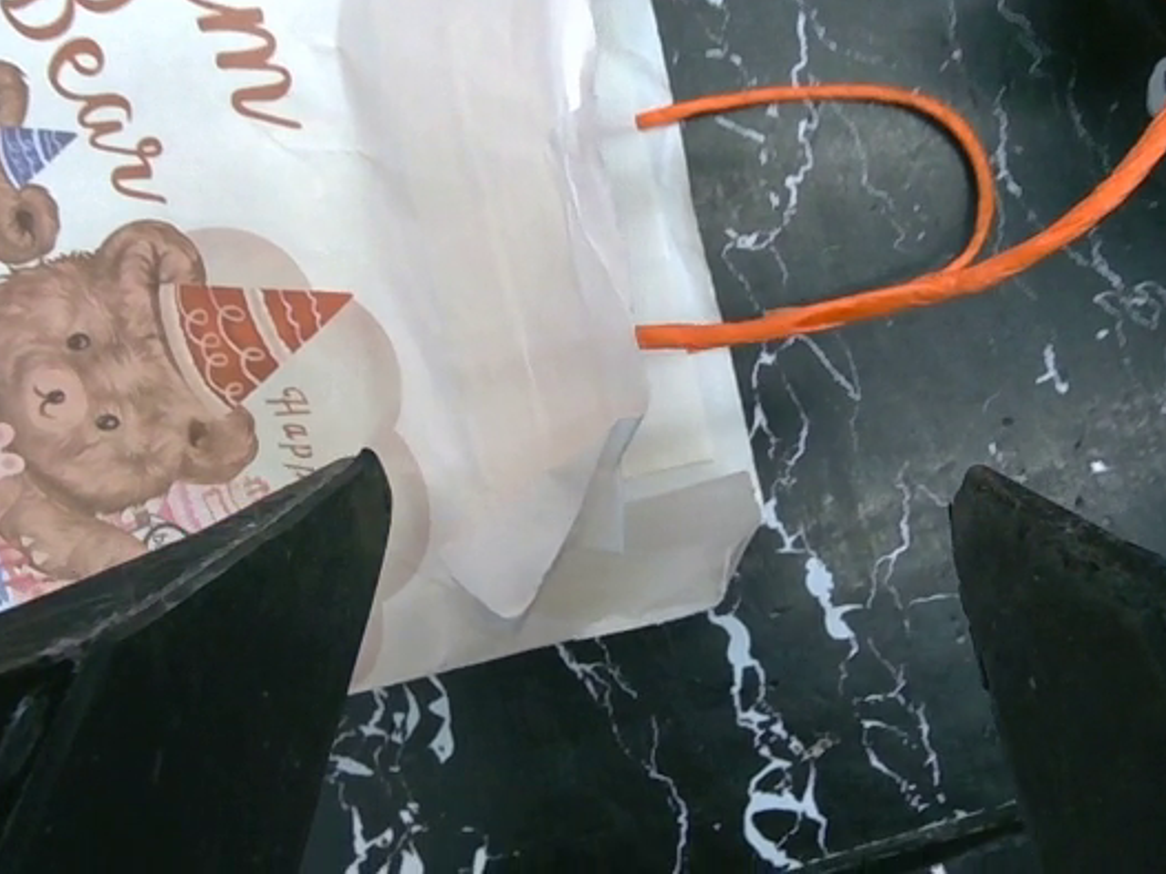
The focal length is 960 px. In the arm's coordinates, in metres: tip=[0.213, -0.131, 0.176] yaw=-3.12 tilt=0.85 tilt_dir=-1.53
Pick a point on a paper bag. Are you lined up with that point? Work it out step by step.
Paper bag: pixel (195, 242)
Going straight down, the gripper lands at: (690, 401)
Gap right in the picture ≈ -0.100 m
Gap up in the picture ≈ 0.041 m
Picture right, in the arm's axes = (cos(yaw), sin(yaw)) = (cos(-3.12), sin(-3.12)) = (-1.000, -0.022)
Picture up, in the arm's axes = (-sin(yaw), cos(yaw)) = (0.022, -1.000)
Move = gap right × picture right + gap up × picture up = -0.100 × (-1.000, -0.022) + 0.041 × (0.022, -1.000) = (0.101, -0.039) m
Goal = tip + move = (0.213, -0.131) + (0.101, -0.039) = (0.314, -0.170) m
Distance to move = √(0.101² + (-0.039)²) = 0.108 m
Lined up (within 0.02 m)? 0.108 ≥ 0.02, so no
